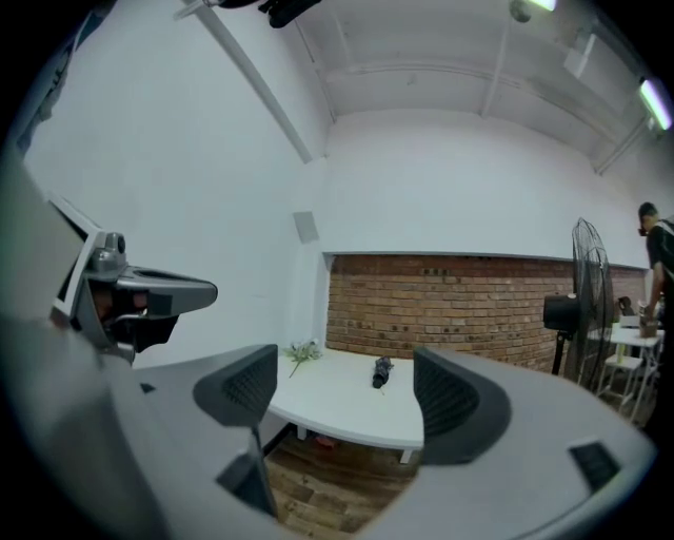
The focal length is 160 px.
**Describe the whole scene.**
A wide-angle view from between two gripper fingers shows a room with high white walls and a section of exposed brick. A white table ahead holds a sprig of greenery and a small dark bundle, with a wood-look floor beneath it. On the right there is a black fan, and a person in dark clothing stands by another white table.

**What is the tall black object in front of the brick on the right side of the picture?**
A black standing fan.

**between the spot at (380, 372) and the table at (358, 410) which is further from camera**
the spot at (380, 372)

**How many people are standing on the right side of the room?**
There is one person standing there.

